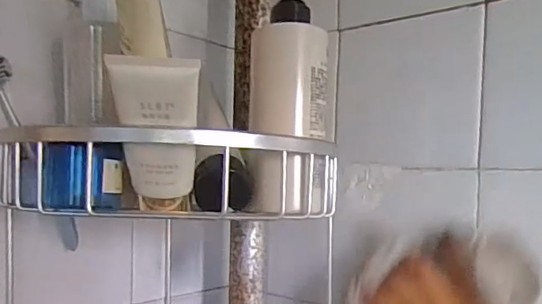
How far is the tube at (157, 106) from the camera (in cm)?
36.3
